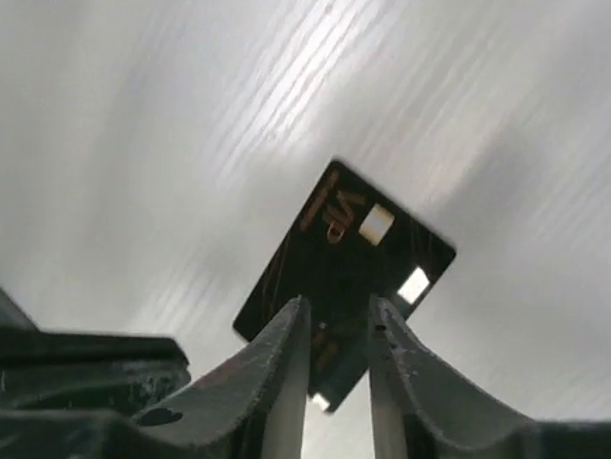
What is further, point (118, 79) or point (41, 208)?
point (41, 208)

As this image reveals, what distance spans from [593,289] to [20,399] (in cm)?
15.9

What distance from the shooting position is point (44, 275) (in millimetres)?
274

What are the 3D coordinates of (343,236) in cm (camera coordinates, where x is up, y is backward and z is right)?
(-0.3, -19.4, 1.4)

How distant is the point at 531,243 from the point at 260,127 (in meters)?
0.10

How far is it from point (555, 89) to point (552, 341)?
0.08m

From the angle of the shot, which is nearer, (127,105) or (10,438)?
(10,438)

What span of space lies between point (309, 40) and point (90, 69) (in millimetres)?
102

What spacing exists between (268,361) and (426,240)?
0.10 m

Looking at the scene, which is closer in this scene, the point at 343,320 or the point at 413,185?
the point at 413,185

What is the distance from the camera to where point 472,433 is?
2.55 inches

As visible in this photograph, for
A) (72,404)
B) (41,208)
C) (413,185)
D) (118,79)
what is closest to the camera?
(72,404)

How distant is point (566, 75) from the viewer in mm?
150

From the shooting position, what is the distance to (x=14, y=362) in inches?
5.82

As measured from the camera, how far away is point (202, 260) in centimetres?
22.6

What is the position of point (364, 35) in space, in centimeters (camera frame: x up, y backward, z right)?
(6.2, -17.6, 1.9)

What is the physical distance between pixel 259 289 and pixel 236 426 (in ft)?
0.48

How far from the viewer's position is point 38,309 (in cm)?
28.1

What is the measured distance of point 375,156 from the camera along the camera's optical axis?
182 millimetres

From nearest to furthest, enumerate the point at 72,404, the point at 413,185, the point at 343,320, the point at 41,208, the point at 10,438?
the point at 10,438, the point at 72,404, the point at 413,185, the point at 343,320, the point at 41,208

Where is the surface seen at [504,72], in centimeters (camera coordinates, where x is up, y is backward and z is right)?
(4.6, -15.8, 5.9)

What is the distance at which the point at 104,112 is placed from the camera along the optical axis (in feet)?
0.77

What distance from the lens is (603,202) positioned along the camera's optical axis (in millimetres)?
152
